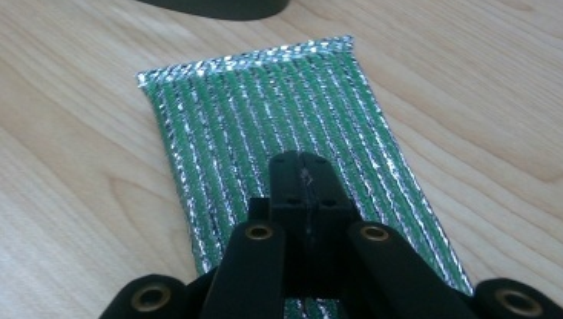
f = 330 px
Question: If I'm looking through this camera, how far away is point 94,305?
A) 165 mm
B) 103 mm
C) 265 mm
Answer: B

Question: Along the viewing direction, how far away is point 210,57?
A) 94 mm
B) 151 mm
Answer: B

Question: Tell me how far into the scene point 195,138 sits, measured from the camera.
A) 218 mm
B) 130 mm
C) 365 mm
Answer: B

